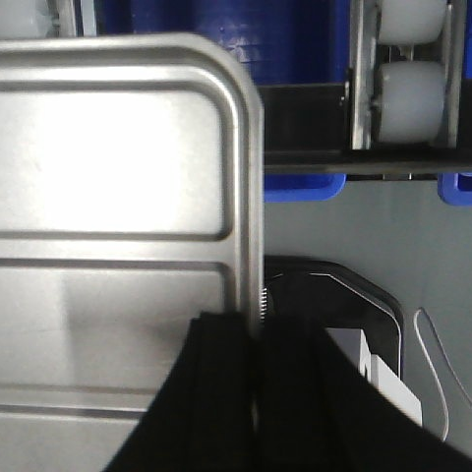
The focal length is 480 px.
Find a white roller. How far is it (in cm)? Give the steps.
Location: (411, 100)
Endpoints: (410, 143), (412, 61)
Size in pixels = √((412 - 410)² + (143 - 61)²) = 82 px
Real size ≈ 3.0 cm
Depth = focal length · real size / size in pixels = 480 · 3.0 / 82 = 17.6 cm
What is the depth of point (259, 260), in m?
0.126
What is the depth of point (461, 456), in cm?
6.7
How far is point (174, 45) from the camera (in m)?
0.113
